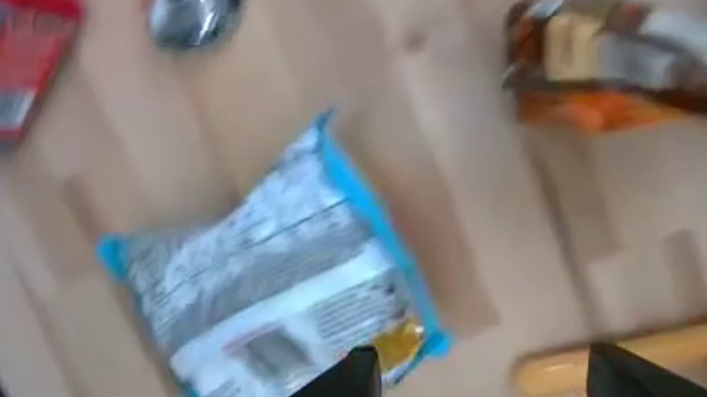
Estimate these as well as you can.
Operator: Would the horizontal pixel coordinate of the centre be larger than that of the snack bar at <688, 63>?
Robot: no
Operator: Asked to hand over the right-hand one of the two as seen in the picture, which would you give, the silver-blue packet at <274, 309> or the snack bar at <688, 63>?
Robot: the snack bar
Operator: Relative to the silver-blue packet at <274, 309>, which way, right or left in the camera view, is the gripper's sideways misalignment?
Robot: right
